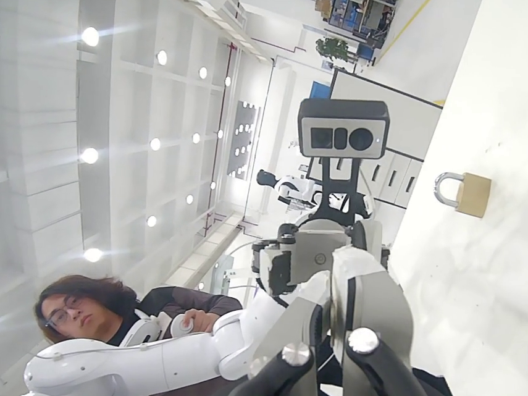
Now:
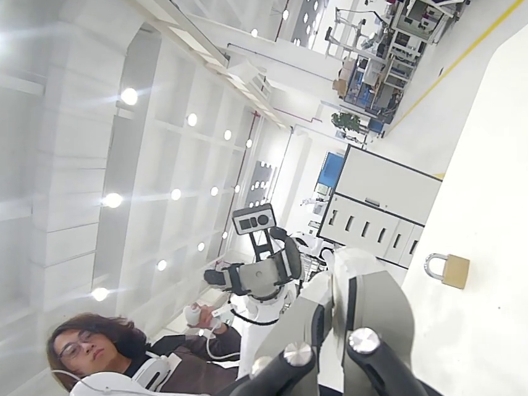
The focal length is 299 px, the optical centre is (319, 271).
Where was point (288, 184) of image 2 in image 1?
[274, 125]
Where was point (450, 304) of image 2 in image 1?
[466, 235]
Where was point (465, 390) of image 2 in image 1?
[487, 340]
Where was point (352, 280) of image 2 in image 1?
moved
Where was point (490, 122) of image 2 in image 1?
out of view
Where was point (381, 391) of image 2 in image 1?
on the gripper
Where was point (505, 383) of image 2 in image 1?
out of view
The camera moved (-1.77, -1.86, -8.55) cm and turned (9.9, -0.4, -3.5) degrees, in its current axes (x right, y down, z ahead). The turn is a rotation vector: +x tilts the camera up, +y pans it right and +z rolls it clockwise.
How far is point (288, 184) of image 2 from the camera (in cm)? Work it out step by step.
Same point in image 1: (274, 125)
Lens distortion: small
With the camera's turn undone = (274, 125) rotated by (-9.9, 0.4, 3.5) degrees = (286, 182)
Parallax in x = 286 - 288 = -2 px, too small to triangulate
Depth by eye ≈ 612.3 cm
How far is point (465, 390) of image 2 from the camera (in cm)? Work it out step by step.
Same point in image 1: (487, 340)
Lens distortion: small
With the camera's turn undone = (487, 340) rotated by (-9.9, 0.4, 3.5) degrees = (494, 409)
Parallax in x = 494 - 465 = 29 px
Pixels from centre = 494 - 319 = 175 px
Depth = (focal length * move right - pixels from centre * move ahead) / parallax = (299 * (-1.77) - 175 * (-8.55)) / 29 = (-529.23 - (-1496.25)) / 29 = 967.02 / 29 = 33.3 cm
